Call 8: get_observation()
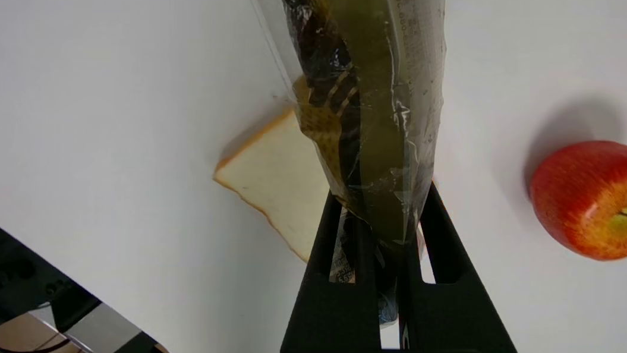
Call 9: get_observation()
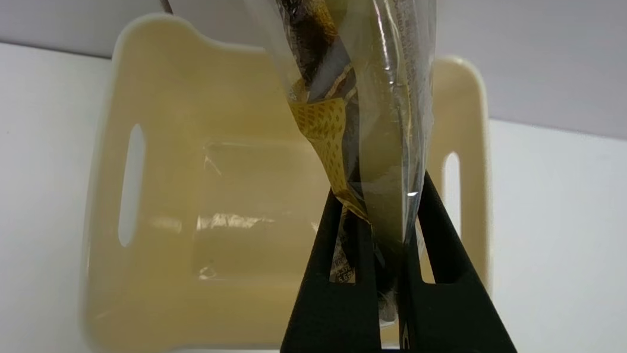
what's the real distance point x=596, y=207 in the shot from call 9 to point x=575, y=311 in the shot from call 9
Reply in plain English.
~8.0cm
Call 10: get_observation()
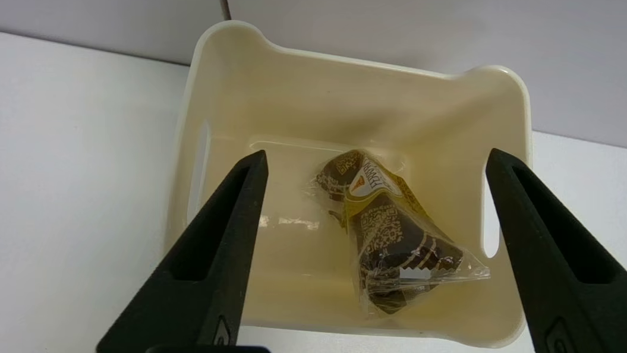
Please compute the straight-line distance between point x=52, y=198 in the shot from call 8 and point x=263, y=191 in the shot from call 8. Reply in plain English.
They're about 14.1cm apart.
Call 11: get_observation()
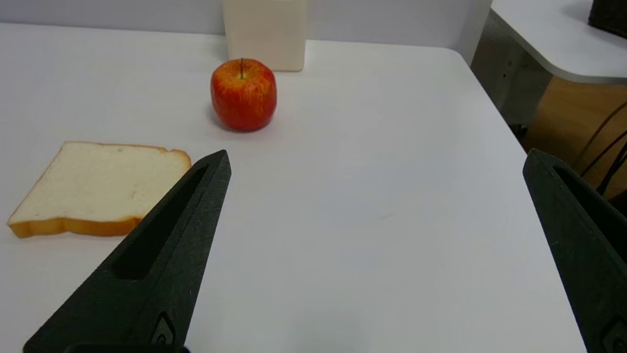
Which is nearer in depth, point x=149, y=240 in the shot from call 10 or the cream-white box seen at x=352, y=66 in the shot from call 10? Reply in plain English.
Should be the cream-white box seen at x=352, y=66 in the shot from call 10.
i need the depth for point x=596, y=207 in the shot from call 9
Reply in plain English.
Its depth is about 27.7cm.
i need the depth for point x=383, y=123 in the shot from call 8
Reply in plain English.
That's 7.5cm.
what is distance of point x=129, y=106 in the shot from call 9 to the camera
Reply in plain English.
Maybe 14.3cm.
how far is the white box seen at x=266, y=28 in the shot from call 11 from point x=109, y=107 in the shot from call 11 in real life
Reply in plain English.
approx 22.4cm
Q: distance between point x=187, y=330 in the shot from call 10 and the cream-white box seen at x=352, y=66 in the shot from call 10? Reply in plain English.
It comes to 12.2cm.
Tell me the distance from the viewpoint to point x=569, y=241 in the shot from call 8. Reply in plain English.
Roughly 23.6cm from the viewpoint.
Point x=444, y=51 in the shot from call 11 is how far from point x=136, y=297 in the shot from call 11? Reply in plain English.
70.4cm
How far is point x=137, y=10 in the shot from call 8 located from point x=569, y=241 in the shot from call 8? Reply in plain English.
Straight line: 30.0cm.
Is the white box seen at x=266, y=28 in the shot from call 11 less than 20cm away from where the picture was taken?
no
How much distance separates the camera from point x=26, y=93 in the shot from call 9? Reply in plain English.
23.7cm, roughly.
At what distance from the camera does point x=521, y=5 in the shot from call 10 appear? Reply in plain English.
15.1cm, roughly.
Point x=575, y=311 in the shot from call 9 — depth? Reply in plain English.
About 26.0cm.
